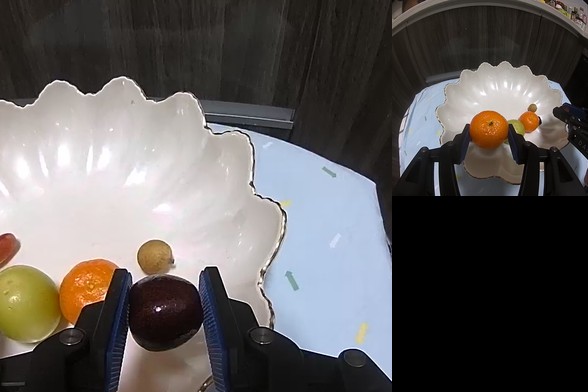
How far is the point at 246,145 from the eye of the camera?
0.657ft

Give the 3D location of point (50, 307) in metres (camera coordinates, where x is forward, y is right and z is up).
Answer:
(0.159, -0.083, -0.065)

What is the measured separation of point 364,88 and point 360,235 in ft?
0.924

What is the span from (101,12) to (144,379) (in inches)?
16.03

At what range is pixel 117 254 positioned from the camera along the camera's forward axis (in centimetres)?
22.1

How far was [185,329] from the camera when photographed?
103 millimetres

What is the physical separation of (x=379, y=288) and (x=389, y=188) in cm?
43.9

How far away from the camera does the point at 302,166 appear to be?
11.09 inches

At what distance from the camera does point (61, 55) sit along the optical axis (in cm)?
39.6

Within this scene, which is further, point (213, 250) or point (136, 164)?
point (136, 164)

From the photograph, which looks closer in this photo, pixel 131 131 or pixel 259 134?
pixel 131 131

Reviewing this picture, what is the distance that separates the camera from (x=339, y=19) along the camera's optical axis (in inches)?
13.04

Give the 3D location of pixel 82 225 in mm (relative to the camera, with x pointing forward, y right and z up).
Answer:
(237, -90, -23)

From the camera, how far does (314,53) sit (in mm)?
373

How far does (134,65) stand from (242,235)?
0.327 m

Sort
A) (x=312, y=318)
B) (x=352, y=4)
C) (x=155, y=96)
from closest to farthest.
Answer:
(x=312, y=318) < (x=352, y=4) < (x=155, y=96)

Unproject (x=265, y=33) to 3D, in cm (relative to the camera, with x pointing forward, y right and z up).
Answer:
(36.3, 9.5, 21.0)

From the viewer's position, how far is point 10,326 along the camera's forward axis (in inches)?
5.82

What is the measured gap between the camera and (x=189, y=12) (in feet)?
1.142

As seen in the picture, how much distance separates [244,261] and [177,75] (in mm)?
326

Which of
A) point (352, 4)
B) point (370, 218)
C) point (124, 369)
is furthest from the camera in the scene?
point (352, 4)

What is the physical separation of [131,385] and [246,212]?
12.3 centimetres

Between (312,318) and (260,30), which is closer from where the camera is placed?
(312,318)
